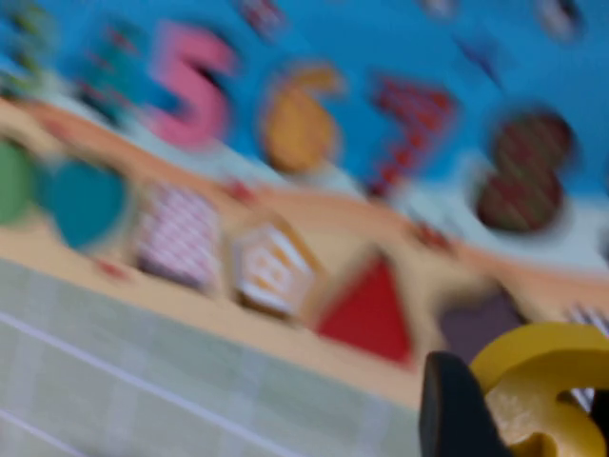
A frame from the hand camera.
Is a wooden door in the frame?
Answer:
no
